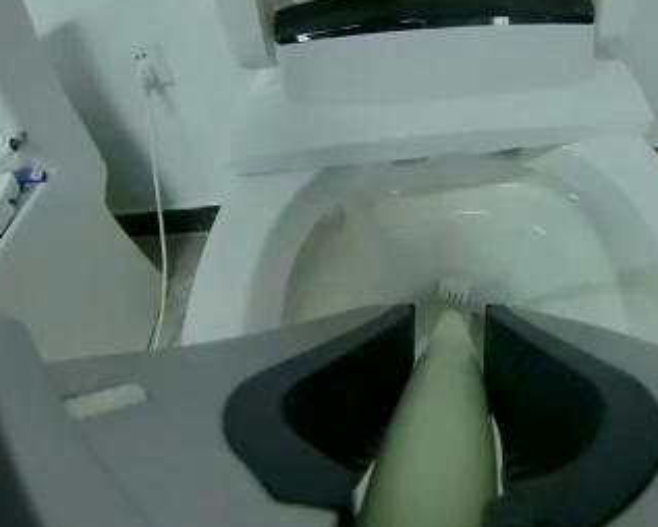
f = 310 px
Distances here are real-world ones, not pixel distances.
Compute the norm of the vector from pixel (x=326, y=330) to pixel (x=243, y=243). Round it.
17 centimeters or so.
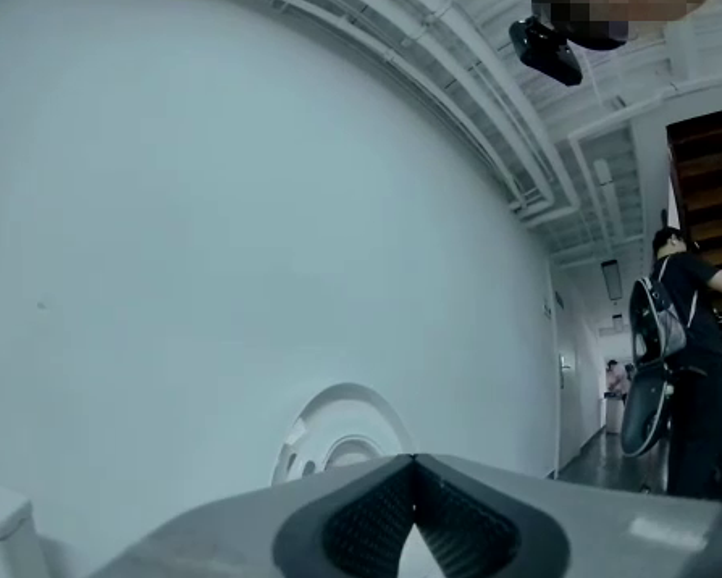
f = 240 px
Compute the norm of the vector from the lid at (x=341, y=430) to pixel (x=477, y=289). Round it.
94 centimeters or so.
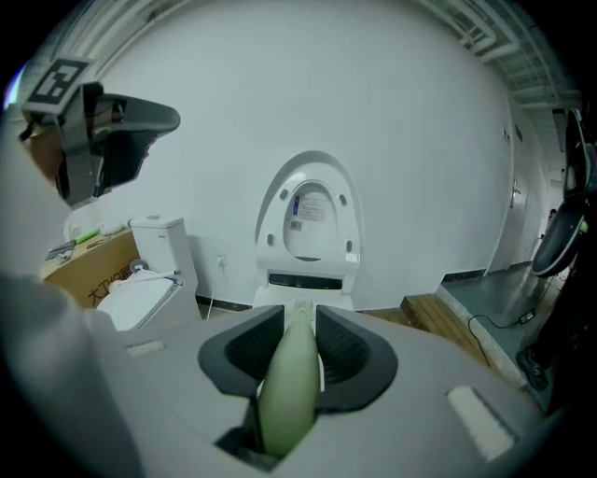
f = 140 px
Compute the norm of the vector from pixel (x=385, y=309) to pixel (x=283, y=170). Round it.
112 centimeters or so.
